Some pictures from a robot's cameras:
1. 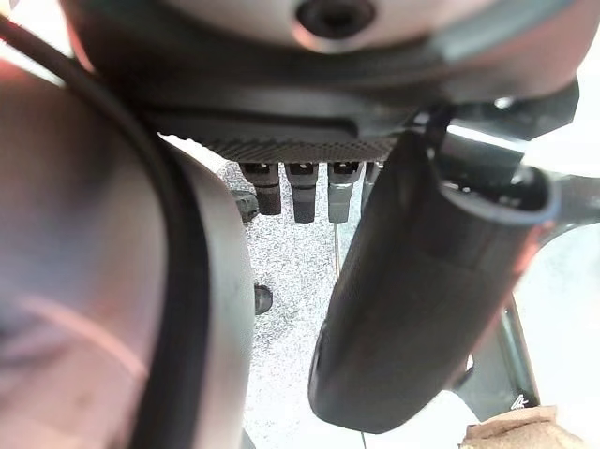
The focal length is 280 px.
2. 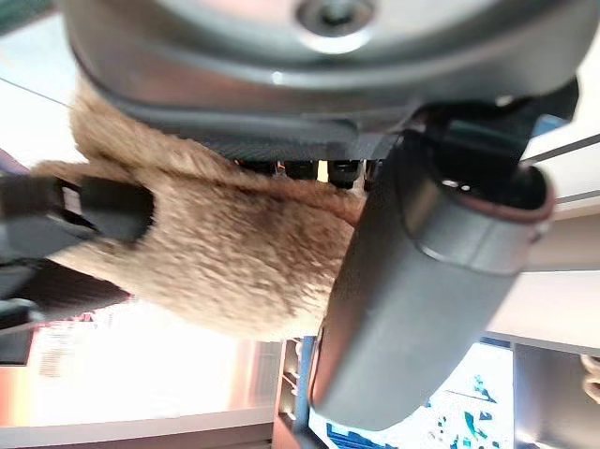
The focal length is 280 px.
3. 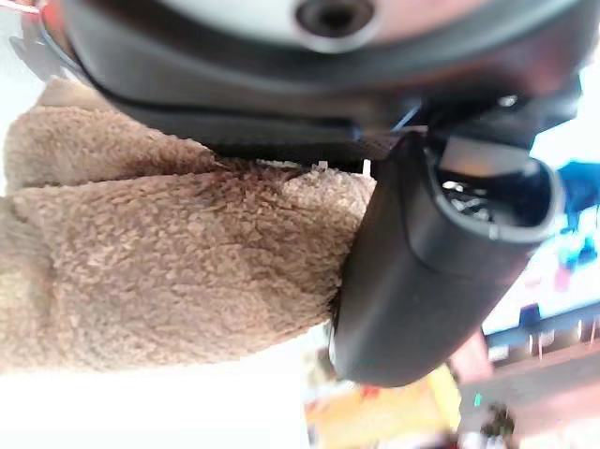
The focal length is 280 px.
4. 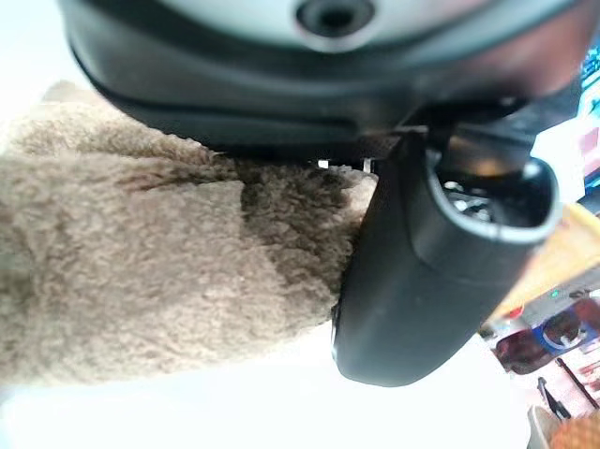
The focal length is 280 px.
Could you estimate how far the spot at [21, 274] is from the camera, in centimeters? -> approximately 7.7 centimetres
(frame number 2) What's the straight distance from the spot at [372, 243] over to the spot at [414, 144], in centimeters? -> approximately 2.7 centimetres
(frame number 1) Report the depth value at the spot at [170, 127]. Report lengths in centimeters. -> approximately 6.5 centimetres
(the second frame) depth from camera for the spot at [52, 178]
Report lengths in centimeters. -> approximately 10.6 centimetres
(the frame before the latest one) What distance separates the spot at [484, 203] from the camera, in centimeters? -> approximately 6.7 centimetres
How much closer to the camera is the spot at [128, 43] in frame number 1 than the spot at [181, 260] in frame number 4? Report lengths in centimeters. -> 3.3 centimetres
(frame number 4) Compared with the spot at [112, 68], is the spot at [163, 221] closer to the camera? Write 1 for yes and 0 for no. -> 0
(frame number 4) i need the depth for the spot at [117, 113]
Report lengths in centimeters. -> approximately 8.0 centimetres
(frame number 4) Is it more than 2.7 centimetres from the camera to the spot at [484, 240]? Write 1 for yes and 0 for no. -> 1
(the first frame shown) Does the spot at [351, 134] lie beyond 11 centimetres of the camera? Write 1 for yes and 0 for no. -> 0
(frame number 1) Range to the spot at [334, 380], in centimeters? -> approximately 7.3 centimetres
